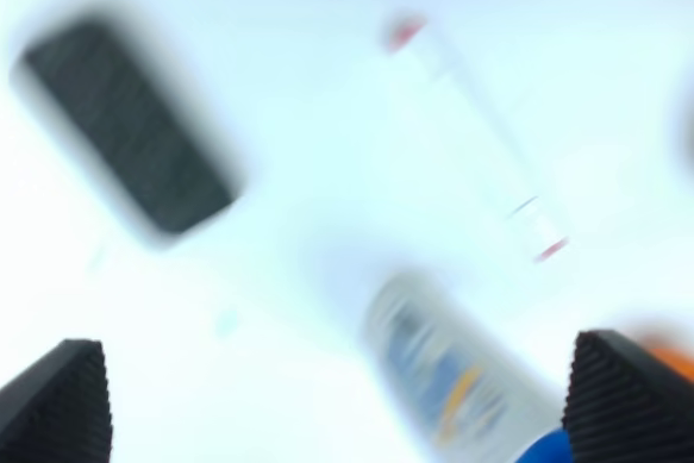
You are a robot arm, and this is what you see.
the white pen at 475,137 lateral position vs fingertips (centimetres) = 8 to the right
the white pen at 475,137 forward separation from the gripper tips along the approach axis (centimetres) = 25
